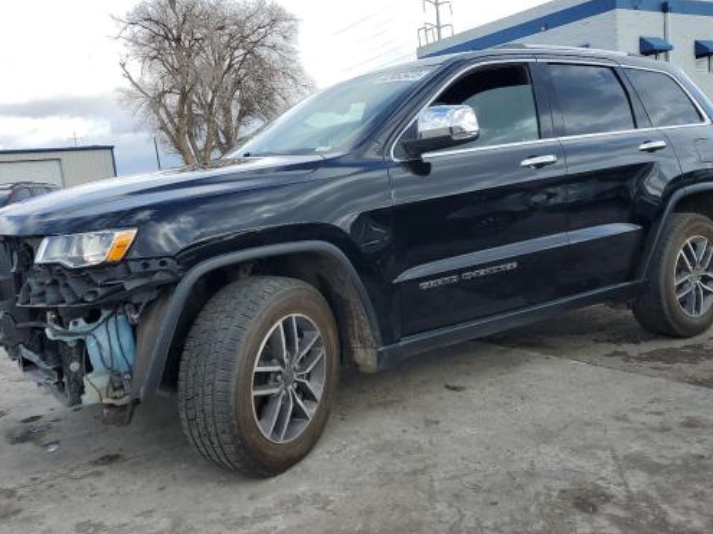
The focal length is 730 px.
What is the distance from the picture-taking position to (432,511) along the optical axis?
2.71 m

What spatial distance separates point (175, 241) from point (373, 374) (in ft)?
6.66

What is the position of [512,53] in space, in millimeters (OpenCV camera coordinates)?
(870, -1191, 4125)

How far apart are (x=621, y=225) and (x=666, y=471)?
1.87m

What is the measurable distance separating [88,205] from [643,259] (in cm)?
331

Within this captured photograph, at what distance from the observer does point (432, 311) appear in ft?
11.8

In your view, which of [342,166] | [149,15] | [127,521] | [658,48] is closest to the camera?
[127,521]

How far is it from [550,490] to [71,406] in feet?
6.56

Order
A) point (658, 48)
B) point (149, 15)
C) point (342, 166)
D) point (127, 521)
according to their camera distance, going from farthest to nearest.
1. point (149, 15)
2. point (658, 48)
3. point (342, 166)
4. point (127, 521)

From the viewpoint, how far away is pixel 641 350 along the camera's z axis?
469 cm

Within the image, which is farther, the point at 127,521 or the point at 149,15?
the point at 149,15

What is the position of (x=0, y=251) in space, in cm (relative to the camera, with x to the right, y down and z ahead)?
(-164, -7, 340)

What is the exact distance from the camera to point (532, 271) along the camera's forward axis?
3953mm

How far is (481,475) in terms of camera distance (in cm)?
299

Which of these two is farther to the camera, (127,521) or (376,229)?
(376,229)

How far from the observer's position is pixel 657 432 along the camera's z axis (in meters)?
3.31

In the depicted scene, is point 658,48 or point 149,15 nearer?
point 658,48

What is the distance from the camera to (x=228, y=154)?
4.40 meters

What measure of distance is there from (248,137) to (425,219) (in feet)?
5.53

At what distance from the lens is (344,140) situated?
3.59m

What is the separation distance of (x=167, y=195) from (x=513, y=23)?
3028 cm

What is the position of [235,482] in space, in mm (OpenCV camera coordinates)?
(-513, 916, 3090)

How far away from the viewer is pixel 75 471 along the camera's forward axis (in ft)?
11.1
